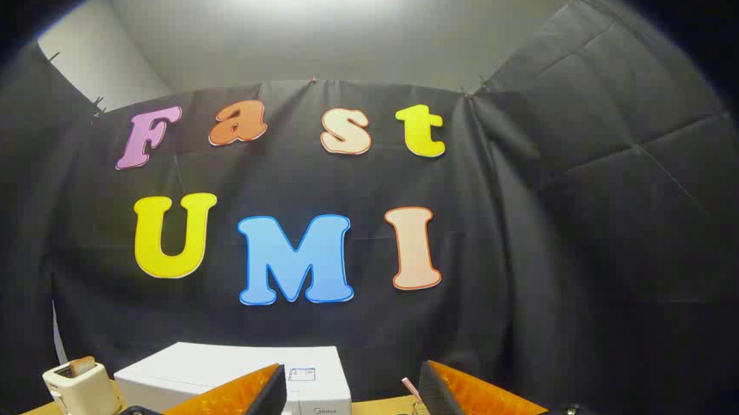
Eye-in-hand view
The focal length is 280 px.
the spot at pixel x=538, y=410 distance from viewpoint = 6.7 cm
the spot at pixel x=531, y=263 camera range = 66.1 cm
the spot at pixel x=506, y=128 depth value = 88.1 cm
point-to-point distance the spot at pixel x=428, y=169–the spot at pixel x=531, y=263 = 51.8 cm
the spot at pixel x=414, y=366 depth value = 73.1 cm
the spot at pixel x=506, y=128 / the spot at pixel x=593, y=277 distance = 63.0 cm
